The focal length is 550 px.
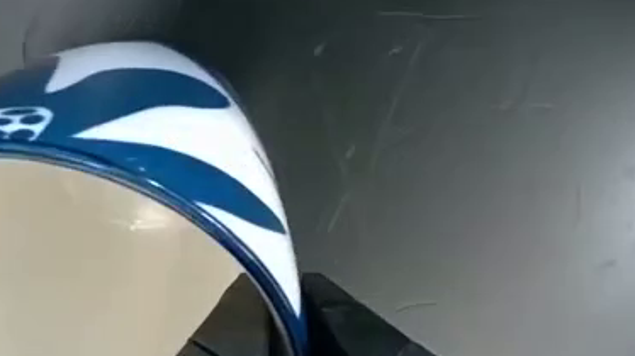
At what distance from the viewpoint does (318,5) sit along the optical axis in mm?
175

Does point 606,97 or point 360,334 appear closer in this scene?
point 360,334

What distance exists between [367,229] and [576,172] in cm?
8.1

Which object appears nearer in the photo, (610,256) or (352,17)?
(352,17)

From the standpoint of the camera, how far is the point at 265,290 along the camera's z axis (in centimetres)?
7.8

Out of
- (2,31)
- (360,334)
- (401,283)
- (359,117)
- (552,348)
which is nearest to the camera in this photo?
(360,334)

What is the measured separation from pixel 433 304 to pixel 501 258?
3.2cm

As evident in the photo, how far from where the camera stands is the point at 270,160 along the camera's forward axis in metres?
0.190

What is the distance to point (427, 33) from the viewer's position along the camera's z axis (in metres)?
0.186

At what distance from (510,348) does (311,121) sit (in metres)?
0.141

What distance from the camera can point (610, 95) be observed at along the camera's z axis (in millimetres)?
210

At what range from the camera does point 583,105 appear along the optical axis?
0.685 feet

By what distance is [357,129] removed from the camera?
0.633 feet

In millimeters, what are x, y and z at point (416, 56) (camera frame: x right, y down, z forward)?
(31, -39, 188)

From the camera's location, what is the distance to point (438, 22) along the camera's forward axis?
185 millimetres

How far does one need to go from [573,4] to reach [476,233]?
8.5 cm

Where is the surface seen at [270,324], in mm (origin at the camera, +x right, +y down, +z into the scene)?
(-7, 22, 82)
